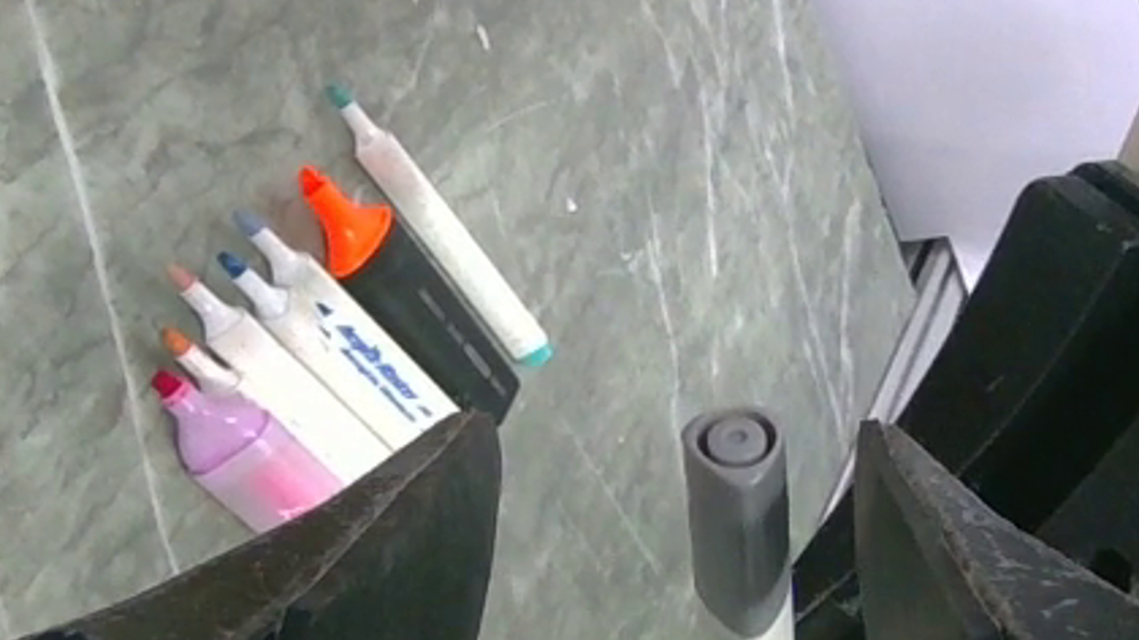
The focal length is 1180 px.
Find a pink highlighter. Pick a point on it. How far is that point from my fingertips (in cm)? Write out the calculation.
Where the fingertips would meet: pixel (675, 446), depth ≈ 14.9 cm
Pink highlighter: pixel (250, 465), depth ≈ 27.8 cm
Ahead = object depth - fingertip depth = 27.8 - 14.9 = 12.9 cm
Right of the fingertips ≈ -10.6 cm
Down from the fingertips ≈ 2.0 cm
Straight-line distance = √(ahead² + right² + down²) = √(12.9² + (-10.6)² + 2.0²) = 16.8 cm
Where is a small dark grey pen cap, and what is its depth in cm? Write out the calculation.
Pixel: (730, 443)
Opposite edges: (689, 528), (787, 519)
Apparent size = √((787 - 689)² + (528 - 519)²) = 98 px
Physical size ≈ 1.2 cm
Distance from the camera = focal length · physical size / apparent size = 1180 · 1.2 / 98 = 14.4 cm
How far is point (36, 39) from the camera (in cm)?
26.3
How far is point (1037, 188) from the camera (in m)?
0.182
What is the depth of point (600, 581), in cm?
41.4
